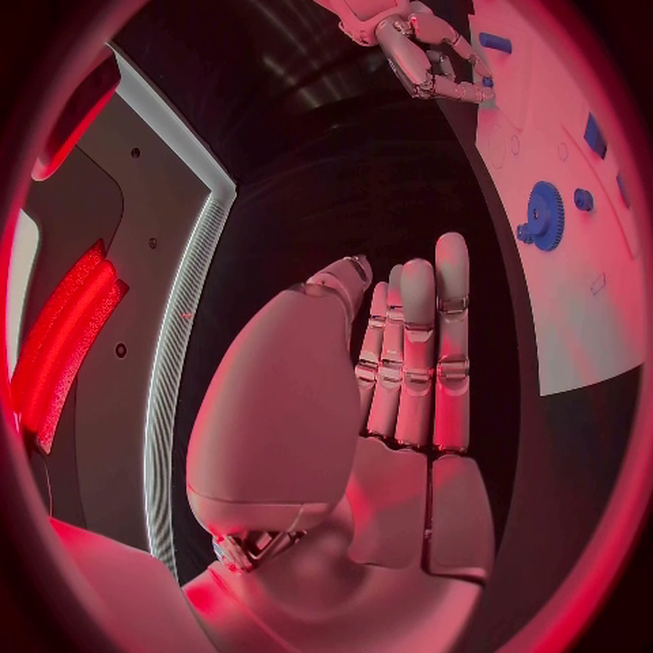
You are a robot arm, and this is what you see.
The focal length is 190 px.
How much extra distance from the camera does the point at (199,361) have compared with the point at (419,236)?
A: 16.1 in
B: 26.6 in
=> A: 16.1 in
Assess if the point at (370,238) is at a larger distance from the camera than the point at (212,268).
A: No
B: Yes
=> A: No
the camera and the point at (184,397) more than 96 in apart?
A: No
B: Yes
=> A: No
